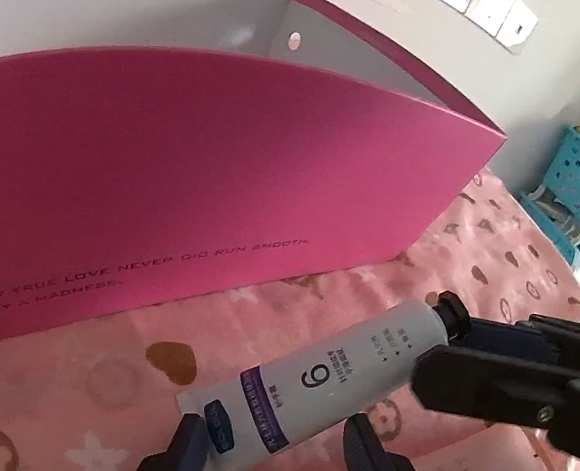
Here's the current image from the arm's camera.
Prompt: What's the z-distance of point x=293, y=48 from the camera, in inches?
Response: It's about 11.9in away.

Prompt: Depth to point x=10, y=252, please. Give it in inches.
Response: That's 3.4in.

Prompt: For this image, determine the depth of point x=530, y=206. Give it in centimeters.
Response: Depth: 76.8cm.

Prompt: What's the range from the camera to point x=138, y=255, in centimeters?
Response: About 11.8cm.

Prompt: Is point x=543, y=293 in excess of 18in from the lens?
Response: No

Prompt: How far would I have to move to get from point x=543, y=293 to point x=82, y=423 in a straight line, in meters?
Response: approx 0.364m

